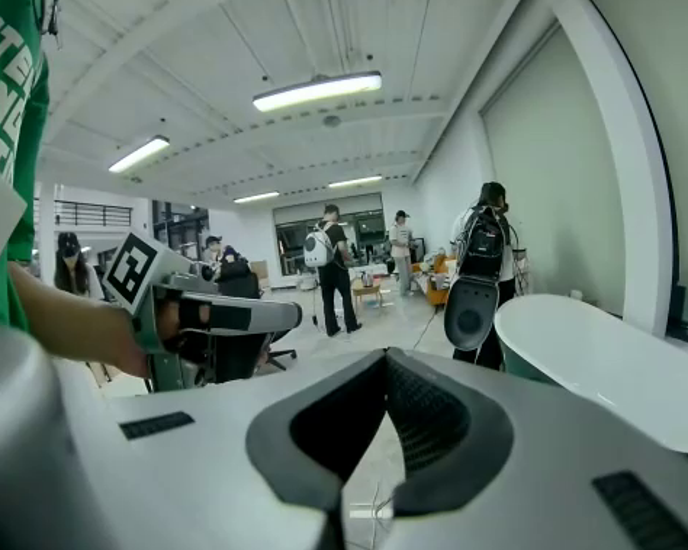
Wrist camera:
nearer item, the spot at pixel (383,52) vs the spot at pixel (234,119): The spot at pixel (383,52)
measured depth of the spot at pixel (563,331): 0.9 meters
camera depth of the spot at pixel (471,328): 1.2 meters
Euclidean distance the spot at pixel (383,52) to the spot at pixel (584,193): 2.1 meters
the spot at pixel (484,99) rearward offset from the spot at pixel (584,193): 0.7 meters
